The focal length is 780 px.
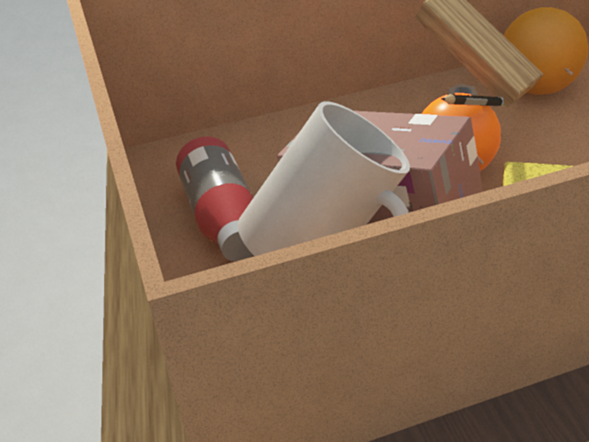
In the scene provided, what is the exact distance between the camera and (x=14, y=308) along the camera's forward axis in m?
1.822

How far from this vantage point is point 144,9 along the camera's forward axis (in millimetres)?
680

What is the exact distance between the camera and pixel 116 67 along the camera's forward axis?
0.704 m

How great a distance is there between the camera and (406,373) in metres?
0.454

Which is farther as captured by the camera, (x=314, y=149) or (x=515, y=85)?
(x=515, y=85)

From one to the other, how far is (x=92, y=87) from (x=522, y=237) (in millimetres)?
287

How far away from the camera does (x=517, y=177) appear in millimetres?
614

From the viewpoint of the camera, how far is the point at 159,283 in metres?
0.364

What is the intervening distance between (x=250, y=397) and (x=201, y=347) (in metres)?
0.053

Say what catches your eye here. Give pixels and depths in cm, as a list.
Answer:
- pencil (473, 100): 61.1 cm
- block (479, 48): 66.3 cm
- bottle (215, 192): 61.0 cm
- mug (324, 183): 49.0 cm

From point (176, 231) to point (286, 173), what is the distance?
17.9cm

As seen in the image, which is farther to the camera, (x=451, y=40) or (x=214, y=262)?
(x=451, y=40)

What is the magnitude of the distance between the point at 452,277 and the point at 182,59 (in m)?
0.399

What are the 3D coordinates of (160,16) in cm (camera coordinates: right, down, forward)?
(-11.8, -18.0, 68.8)

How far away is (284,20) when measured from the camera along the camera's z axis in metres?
0.729

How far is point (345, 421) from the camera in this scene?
1.519ft

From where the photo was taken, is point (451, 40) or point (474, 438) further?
point (451, 40)

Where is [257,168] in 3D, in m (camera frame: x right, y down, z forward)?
(-0.034, -0.048, 0.714)
